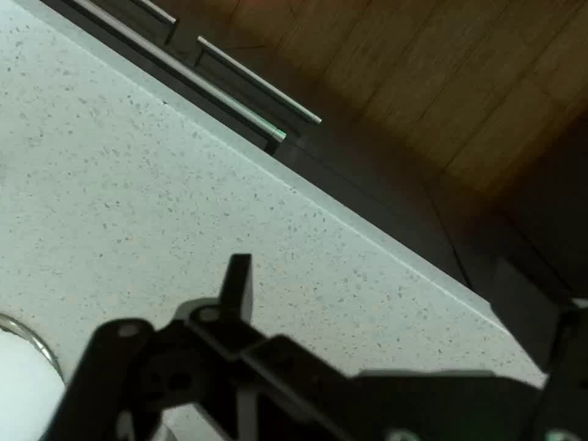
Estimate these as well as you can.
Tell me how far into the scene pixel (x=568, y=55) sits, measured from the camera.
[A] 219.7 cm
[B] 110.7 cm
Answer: B
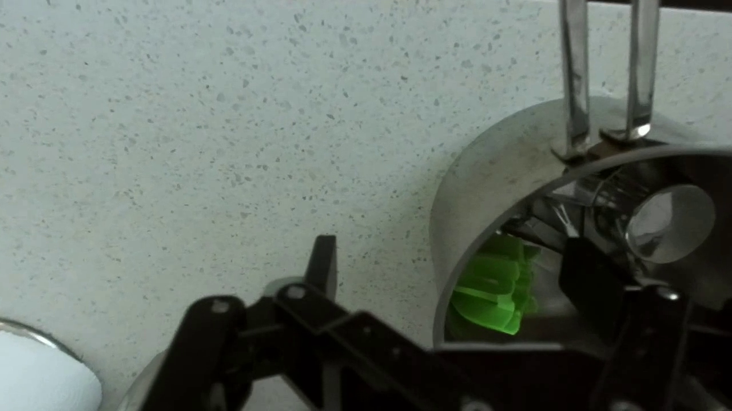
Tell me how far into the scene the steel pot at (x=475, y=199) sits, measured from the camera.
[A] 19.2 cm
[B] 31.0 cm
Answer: A
